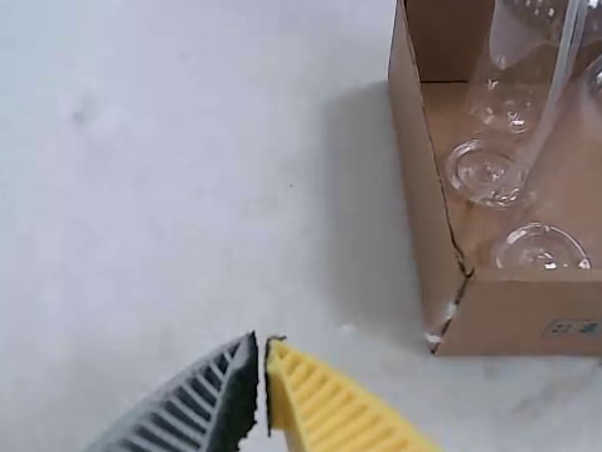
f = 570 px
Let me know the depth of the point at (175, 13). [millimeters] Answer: The camera is 324 millimeters from the point at (175, 13).
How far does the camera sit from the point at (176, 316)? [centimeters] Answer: About 20.9 centimeters.
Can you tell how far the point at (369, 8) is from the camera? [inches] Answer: Somewhere near 12.9 inches.
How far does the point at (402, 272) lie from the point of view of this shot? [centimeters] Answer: That's 22.1 centimeters.
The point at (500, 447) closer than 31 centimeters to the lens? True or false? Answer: True.
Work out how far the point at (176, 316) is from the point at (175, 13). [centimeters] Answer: Approximately 19.4 centimeters.
